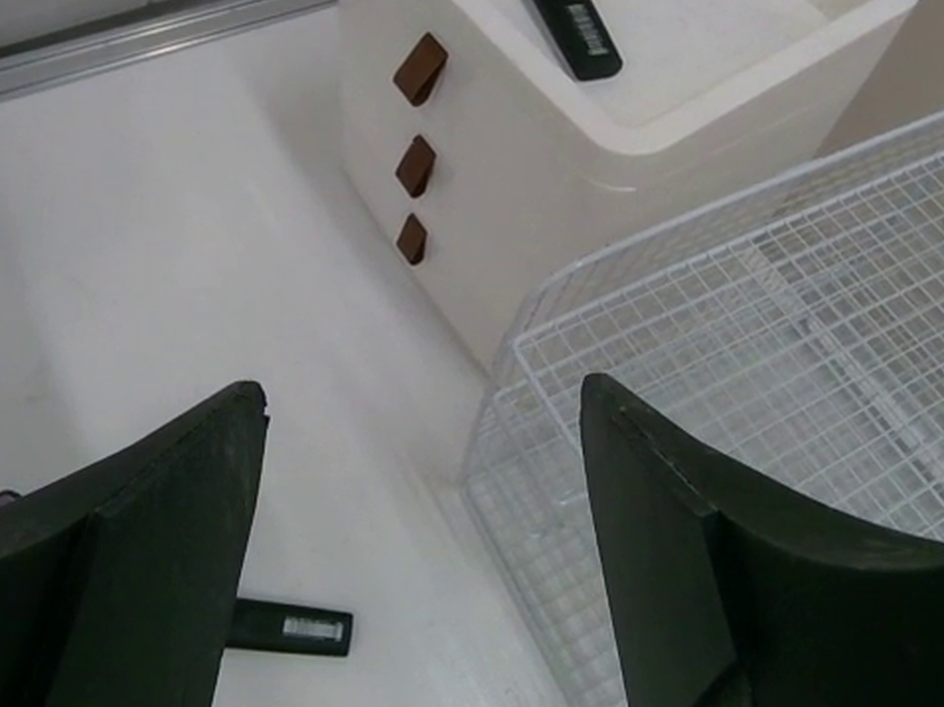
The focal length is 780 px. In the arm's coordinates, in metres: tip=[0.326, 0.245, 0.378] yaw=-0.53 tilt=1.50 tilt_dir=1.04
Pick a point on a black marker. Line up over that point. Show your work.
Black marker: at (287, 628)
Spot straight below the gripper: (366, 697)
Gap right in the picture ≈ -0.047 m
Gap up in the picture ≈ 0.033 m
Picture right, in the arm's axes = (cos(yaw), sin(yaw)) = (cos(-0.53), sin(-0.53)) = (0.863, -0.506)
Picture up, in the arm's axes = (-sin(yaw), cos(yaw)) = (0.506, 0.863)
Move = gap right · picture right + gap up · picture up = -0.047 · (0.863, -0.506) + 0.033 · (0.506, 0.863) = (-0.024, 0.052) m
Target = tip + move = (0.326, 0.245) + (-0.024, 0.052) = (0.302, 0.297) m
Distance to move = √((-0.024)² + 0.052²) = 0.057 m
Lined up already (within 0.02 m)? 0.057 ≥ 0.02, so no
